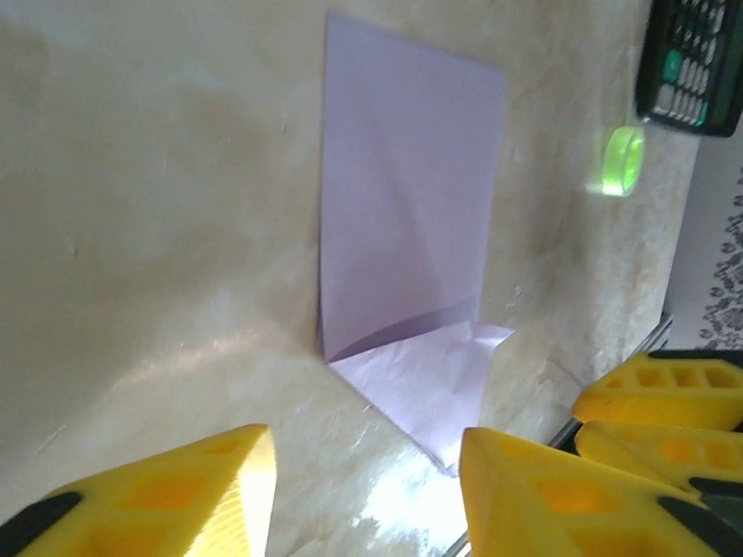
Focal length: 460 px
In the pointing direction, the distance still to close between the jaws and the thin pale lilac paper sheet at pixel <411, 134> is 9.4 centimeters.
The in-plane displacement between the gripper axis and the thin pale lilac paper sheet at pixel <411, 134> amounts to 1.5 centimeters right and 4.9 centimeters up.
